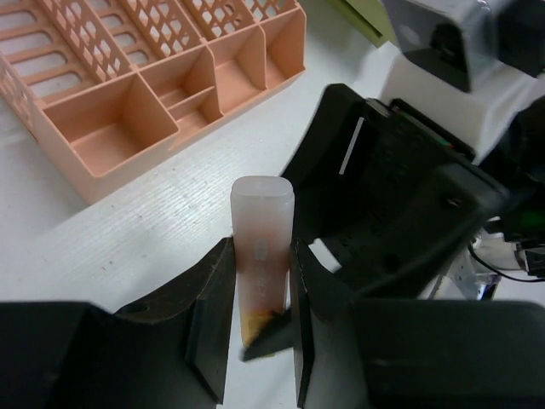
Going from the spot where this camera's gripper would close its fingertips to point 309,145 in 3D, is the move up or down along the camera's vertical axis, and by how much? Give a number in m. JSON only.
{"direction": "up", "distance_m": 0.048}

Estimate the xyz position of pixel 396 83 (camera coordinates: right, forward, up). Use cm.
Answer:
(5.7, 15.5, 5.9)

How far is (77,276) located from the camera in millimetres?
294

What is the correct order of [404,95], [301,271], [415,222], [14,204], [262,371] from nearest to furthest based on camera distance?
[301,271] → [415,222] → [404,95] → [14,204] → [262,371]

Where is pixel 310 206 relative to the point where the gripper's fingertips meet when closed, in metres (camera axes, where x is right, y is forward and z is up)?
(0.025, 0.033, 0.018)

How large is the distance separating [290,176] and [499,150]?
107 mm

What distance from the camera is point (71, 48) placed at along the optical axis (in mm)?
331

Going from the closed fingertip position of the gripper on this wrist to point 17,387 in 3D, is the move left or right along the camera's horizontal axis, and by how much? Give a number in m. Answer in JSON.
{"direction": "left", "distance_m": 0.018}

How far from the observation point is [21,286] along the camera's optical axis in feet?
0.89

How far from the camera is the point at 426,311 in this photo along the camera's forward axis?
0.03 m

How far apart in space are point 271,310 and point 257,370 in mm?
252

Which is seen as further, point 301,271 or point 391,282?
point 391,282

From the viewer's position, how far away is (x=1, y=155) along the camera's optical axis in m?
0.29

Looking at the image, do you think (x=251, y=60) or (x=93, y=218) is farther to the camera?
(x=251, y=60)

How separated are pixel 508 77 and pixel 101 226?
0.32 m

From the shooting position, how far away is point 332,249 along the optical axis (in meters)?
0.21

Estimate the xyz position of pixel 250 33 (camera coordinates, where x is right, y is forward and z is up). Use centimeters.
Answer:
(-2.7, 37.0, 19.6)

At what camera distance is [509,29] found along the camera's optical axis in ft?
0.35

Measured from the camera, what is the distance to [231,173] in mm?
401

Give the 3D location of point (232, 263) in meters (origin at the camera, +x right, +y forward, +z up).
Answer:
(-0.017, 0.133, -0.022)

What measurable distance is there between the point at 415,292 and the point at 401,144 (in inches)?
2.52

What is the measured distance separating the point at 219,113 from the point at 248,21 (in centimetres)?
11.0

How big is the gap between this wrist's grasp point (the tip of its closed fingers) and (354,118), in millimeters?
74

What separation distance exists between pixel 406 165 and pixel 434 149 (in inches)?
0.59

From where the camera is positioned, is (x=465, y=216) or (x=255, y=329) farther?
(x=255, y=329)

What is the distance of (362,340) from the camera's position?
3.5 centimetres

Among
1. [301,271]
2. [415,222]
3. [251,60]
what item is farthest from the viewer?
[251,60]
